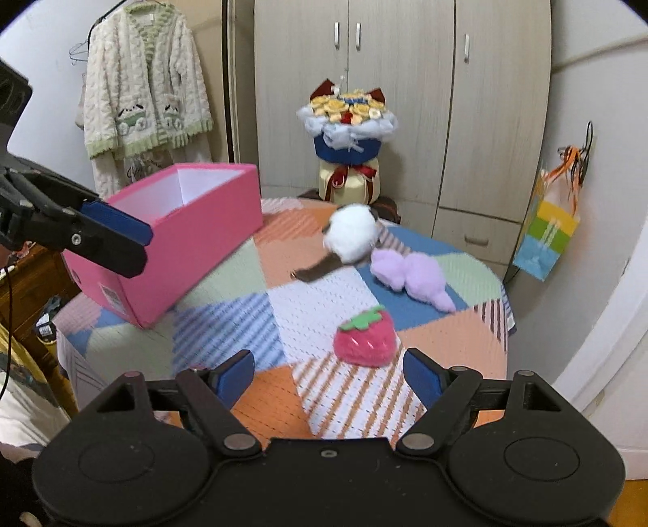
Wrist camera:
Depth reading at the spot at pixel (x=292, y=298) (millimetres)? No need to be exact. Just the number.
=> 367
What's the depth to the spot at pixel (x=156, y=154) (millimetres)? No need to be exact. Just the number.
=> 1250
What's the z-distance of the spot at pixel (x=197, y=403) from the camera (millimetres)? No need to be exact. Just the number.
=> 70
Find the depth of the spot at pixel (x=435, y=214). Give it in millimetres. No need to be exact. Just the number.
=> 1048
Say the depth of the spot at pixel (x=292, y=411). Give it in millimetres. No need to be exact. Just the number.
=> 249
